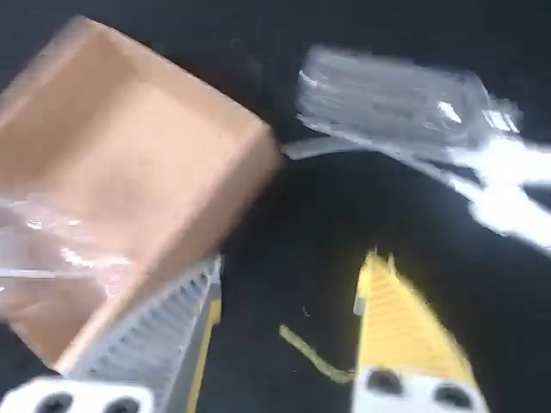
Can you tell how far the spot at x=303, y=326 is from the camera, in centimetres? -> About 22.5 centimetres.
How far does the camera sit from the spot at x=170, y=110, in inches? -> About 11.7 inches.
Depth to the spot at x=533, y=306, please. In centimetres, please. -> About 20.6 centimetres.
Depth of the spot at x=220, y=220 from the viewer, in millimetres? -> About 236 millimetres.
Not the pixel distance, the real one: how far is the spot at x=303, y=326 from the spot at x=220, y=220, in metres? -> About 0.078 metres.
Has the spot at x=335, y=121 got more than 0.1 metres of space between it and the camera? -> Yep.
